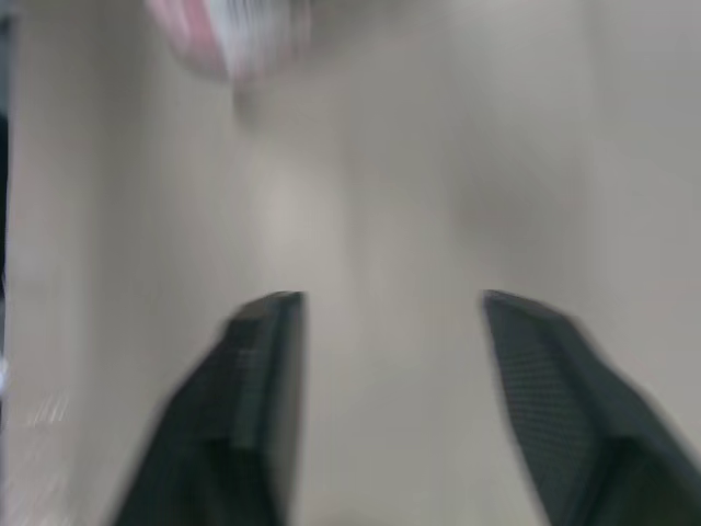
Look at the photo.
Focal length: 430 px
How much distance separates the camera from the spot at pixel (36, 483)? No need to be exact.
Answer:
19 cm or so.
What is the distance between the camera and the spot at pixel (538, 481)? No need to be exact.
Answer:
Somewhere near 7 cm.
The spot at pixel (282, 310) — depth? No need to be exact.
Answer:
8 cm, roughly.
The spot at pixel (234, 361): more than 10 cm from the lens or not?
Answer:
No.
